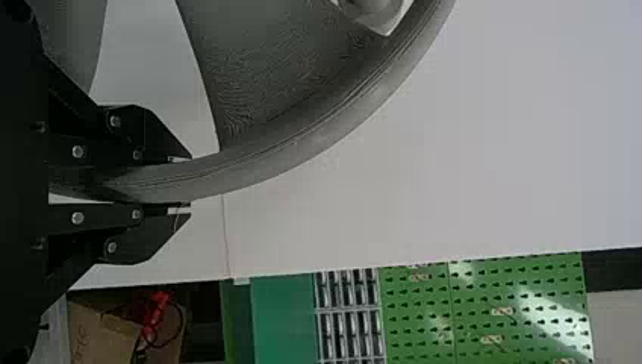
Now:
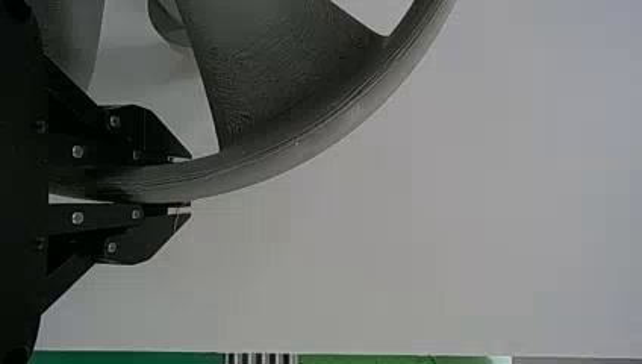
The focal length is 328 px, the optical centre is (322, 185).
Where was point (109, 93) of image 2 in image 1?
hidden
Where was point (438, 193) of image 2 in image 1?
[557, 122]
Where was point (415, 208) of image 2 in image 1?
[540, 136]
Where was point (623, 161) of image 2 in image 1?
out of view
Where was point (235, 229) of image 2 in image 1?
[399, 169]
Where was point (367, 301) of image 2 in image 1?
[510, 213]
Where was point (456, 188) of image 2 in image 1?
[572, 117]
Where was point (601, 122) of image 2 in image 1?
out of view
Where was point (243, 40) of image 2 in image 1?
moved
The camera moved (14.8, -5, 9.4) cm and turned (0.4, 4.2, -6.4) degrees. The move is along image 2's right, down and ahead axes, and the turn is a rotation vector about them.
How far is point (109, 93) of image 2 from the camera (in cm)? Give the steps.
Match in image 1: hidden, so can't triangulate
Depth ~ 31.7 cm
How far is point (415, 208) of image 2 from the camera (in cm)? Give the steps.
Match in image 1: (540, 136)
Lens distortion: small
With the camera's turn undone = (540, 136) rotated by (-0.4, -4.2, 6.4) degrees = (510, 163)
Parallax in x = 510 - 415 = 95 px
Pixels from centre = 510 - 322 = 188 px
Depth = (focal length * move right - pixels from centre * move ahead) / parallax = (328 * 14.8 - 188 * 9.4) / 95 = (4854.4 - 1767.2) / 95 = 3087.2 / 95 = 32.5 cm
